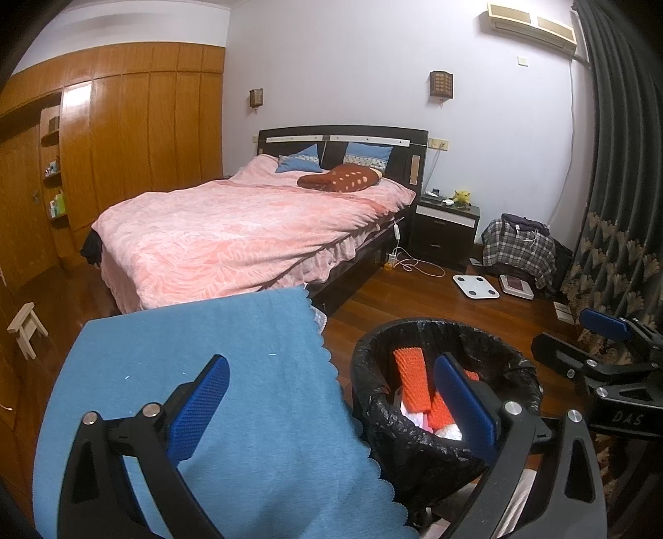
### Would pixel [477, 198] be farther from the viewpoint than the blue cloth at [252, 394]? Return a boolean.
true

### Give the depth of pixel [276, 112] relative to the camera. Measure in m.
2.361 m.

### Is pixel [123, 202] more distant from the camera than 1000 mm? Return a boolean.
true

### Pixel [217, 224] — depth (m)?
It's about 0.911 m away.

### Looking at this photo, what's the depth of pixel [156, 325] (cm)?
Around 44.5 cm.

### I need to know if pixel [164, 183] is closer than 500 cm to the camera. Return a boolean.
true

